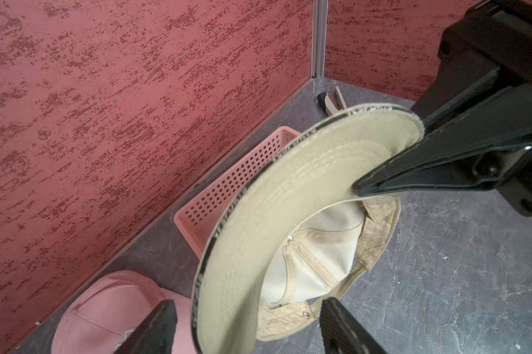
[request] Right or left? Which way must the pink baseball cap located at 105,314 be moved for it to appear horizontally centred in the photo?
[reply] right
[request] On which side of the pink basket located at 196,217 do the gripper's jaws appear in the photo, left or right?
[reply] right
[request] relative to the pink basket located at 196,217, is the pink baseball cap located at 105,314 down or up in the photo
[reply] down
